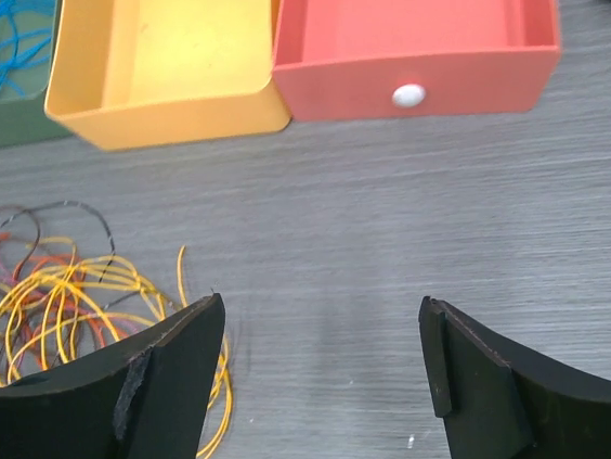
Q1. With col = 1 - int(2 * x / width), which index would the yellow tray seen at (148, 73) get, column 1 or column 0? Answer in JSON.
A1. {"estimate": "column 1"}

Q2. To centre the yellow tray seen at (148, 73), which direction would be counterproductive to pan, left or right? Answer in JSON.
A2. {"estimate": "right"}

